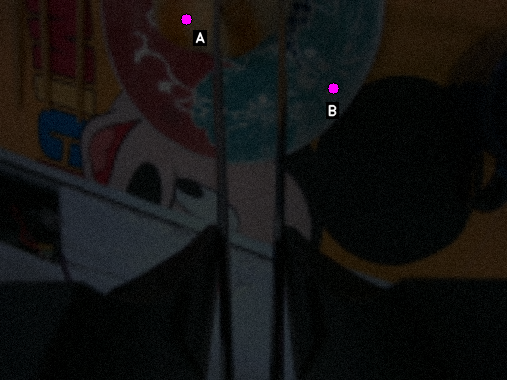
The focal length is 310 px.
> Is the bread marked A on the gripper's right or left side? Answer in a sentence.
Compared with the jaws, the bread marked A is off to the left.
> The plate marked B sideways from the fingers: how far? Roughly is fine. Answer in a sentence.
The left/right displacement of the plate marked B relative to the tool tip is 6 cm right.
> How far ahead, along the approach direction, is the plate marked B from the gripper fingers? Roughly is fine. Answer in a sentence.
In the pointing direction, the distance still to close between the jaws and the plate marked B is 12 cm.
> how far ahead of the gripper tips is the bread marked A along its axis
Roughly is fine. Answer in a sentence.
Depth-wise, along the approach, the bread marked A lies in front of the fingers by 15 cm.
